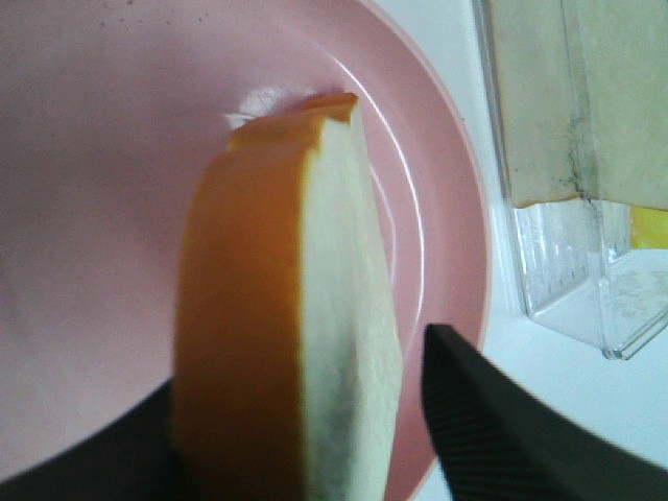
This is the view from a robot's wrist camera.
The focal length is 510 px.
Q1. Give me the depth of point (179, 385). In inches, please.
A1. 2.6 inches.

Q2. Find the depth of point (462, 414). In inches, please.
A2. Roughly 3.7 inches.

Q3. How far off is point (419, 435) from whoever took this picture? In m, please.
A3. It's roughly 0.204 metres from the lens.

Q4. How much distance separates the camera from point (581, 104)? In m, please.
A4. That's 0.208 metres.

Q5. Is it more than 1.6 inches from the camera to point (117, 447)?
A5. yep

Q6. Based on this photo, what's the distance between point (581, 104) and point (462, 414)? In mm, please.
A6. Just about 161 millimetres.

